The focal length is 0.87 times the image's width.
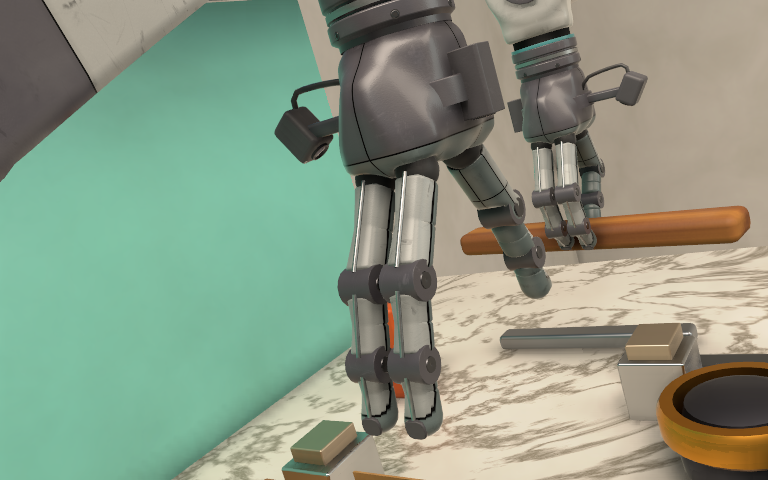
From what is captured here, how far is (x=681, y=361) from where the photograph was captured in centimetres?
59.3

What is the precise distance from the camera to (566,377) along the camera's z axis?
2.486 feet

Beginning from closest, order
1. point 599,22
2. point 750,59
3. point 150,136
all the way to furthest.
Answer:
point 150,136 < point 750,59 < point 599,22

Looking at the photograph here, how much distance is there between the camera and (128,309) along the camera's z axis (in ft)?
2.544

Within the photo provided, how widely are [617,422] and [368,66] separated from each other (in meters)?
0.491

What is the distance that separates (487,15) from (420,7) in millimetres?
3327

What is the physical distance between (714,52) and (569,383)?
304.9cm

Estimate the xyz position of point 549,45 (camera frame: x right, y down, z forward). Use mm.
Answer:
(146, -172, 591)

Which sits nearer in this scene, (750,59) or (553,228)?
(553,228)

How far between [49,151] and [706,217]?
0.656 m

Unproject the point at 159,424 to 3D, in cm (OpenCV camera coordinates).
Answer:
(-26.5, 21.8, 79.0)

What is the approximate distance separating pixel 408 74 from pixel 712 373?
0.432 metres

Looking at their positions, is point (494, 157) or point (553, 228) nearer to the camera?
point (553, 228)

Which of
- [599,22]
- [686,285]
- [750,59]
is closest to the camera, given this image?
[686,285]

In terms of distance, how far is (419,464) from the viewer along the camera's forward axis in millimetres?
668

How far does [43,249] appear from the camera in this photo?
70.7 cm

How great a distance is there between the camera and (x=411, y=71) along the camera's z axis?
11.11 inches

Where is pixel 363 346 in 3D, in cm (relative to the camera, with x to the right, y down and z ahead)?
(-0.9, 4.5, 28.2)

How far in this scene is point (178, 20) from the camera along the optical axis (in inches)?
8.30

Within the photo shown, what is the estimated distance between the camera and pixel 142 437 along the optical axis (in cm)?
77.1

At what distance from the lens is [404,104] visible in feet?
0.912

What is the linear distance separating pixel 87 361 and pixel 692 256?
0.854 metres
